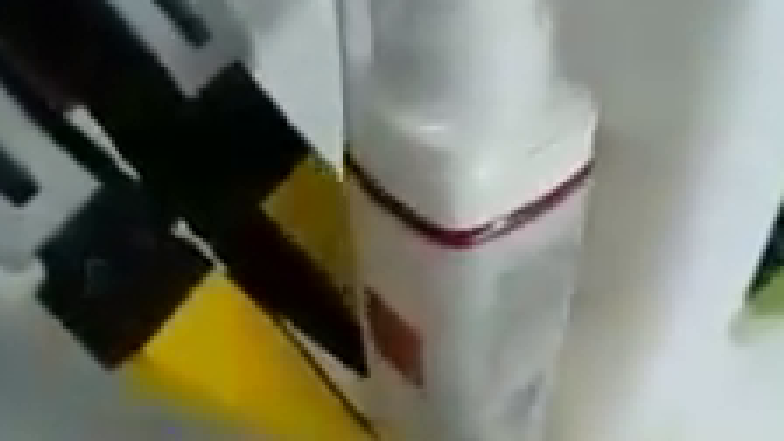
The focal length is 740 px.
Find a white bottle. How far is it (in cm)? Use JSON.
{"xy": [467, 127], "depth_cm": 8.6}
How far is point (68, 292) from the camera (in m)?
0.104
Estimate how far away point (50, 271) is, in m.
0.103
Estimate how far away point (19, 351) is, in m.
0.166
